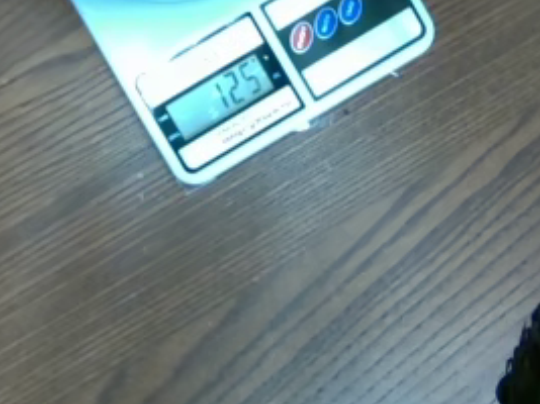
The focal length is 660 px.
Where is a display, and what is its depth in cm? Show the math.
Position in the image: (241, 85)
Edges: (176, 123), (265, 71)
Size in pixels = √((265 − 176)² + (123 − 71)²) = 103 px
True size ≈ 5.2 cm
Distance = focal length × true size ÷ size in pixels = 660 × 5.2 ÷ 103 = 33.3 cm
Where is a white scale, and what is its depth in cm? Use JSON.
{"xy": [245, 37], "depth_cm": 33.1}
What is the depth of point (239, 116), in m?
0.33
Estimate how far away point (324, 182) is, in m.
0.34
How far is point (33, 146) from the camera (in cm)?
34.7
